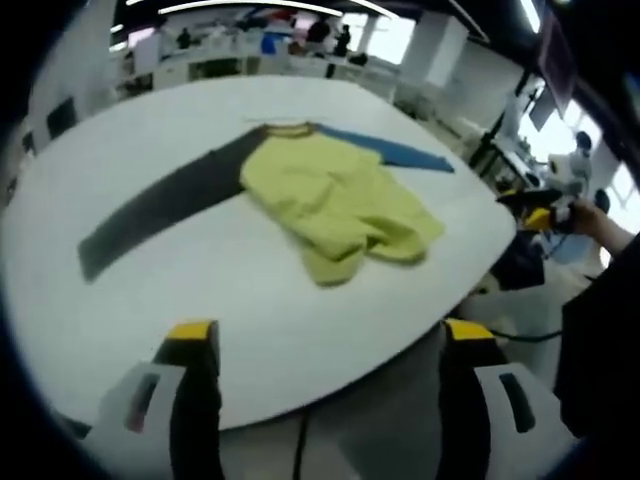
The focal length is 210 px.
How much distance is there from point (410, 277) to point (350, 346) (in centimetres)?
13.6

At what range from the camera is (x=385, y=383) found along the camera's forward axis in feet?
0.61

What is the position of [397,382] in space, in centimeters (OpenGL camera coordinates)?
(7.8, -16.9, -18.8)

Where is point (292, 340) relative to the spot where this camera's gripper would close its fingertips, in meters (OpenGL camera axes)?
(-0.035, -0.062, -0.077)

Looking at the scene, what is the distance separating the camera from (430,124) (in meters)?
3.65

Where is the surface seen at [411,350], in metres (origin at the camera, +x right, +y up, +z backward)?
(0.104, -0.145, -0.221)

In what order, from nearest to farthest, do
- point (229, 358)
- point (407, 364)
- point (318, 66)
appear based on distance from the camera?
point (229, 358) → point (407, 364) → point (318, 66)

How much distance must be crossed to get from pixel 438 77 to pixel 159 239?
4.73 meters

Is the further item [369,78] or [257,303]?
[369,78]

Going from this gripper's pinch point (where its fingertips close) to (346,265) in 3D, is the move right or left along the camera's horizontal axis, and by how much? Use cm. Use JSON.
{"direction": "right", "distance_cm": 2.5}

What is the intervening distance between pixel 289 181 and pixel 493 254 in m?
0.46

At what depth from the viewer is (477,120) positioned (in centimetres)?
317.8

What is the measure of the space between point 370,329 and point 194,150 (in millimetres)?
445

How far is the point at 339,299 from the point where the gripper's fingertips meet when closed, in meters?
0.12

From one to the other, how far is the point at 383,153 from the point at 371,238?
0.30 m

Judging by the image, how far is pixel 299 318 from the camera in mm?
219

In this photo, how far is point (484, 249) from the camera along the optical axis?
37.7 cm

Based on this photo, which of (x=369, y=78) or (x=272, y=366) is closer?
(x=272, y=366)

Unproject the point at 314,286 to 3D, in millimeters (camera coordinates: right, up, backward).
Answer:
(-16, -62, -247)

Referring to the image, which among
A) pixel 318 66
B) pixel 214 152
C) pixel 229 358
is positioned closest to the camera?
pixel 229 358

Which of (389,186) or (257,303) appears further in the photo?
(389,186)

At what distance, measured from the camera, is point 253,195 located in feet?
1.02

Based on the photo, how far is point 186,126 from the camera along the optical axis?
0.40 m

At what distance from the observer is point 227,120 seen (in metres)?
0.45

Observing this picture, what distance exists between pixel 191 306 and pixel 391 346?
9.23 inches

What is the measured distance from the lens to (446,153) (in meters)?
0.67

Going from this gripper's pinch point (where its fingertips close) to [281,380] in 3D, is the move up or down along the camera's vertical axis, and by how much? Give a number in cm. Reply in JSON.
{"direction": "down", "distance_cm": 9.6}
